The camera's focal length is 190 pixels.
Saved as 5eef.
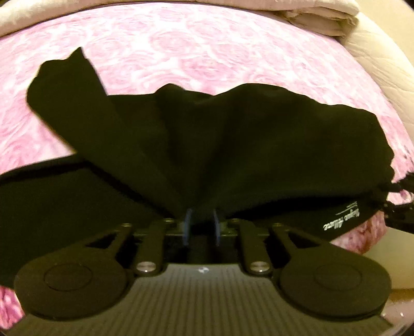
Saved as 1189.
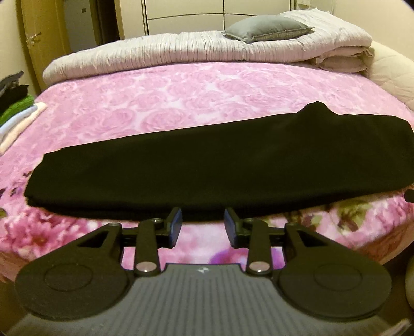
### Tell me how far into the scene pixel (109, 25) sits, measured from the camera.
2317 millimeters.

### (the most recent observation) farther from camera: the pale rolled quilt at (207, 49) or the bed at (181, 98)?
The pale rolled quilt.

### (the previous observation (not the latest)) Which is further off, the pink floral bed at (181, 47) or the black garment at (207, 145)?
The pink floral bed.

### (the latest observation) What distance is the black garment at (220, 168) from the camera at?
281 millimeters.

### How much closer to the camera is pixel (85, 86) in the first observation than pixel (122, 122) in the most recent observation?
200 millimeters.

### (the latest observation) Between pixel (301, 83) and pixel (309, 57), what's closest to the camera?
Pixel (301, 83).

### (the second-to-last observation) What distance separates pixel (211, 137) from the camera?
213 millimeters.

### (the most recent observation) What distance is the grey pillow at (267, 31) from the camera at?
749 millimeters.

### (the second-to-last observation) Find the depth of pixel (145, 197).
178 millimeters.

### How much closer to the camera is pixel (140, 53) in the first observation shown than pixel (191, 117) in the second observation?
106 millimeters.

